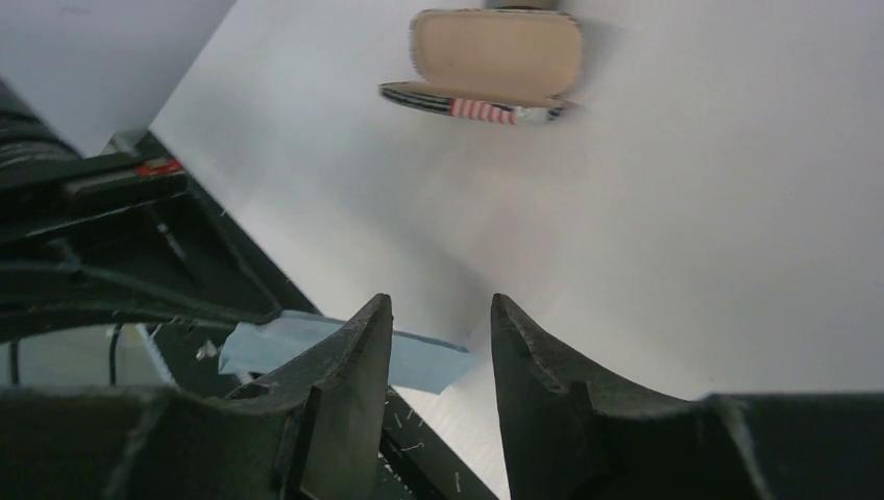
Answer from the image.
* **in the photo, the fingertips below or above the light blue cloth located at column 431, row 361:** above
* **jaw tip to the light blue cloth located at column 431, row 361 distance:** 0.14 m
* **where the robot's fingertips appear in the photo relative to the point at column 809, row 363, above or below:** above
